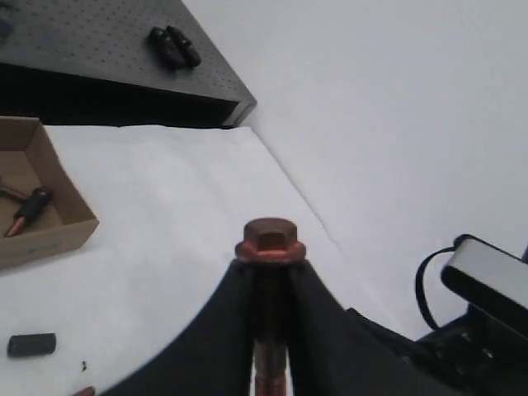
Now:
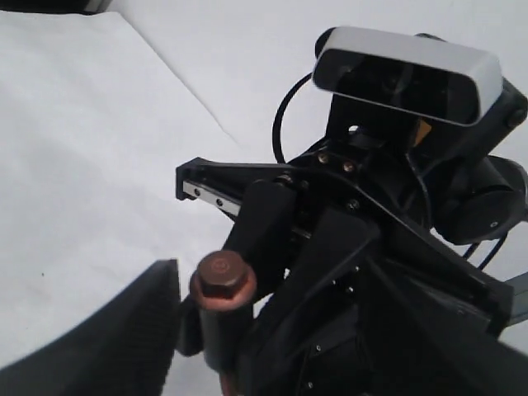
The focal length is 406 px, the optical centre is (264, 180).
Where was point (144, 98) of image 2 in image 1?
[262, 203]
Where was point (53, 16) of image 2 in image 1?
[198, 131]
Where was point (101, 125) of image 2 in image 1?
[224, 227]
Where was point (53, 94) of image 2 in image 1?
[189, 197]
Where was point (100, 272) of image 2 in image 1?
hidden
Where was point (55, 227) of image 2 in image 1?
[174, 321]
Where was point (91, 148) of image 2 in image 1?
[213, 248]
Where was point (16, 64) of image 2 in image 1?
[165, 170]
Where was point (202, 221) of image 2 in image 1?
hidden
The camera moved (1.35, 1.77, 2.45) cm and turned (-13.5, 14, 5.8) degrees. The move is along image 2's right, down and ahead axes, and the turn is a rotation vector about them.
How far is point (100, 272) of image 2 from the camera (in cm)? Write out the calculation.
Same point in image 1: hidden, so can't triangulate
Depth by eye ≈ 43.4 cm
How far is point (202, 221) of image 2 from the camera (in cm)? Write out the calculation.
Same point in image 1: hidden, so can't triangulate
Depth by eye ≈ 60.8 cm
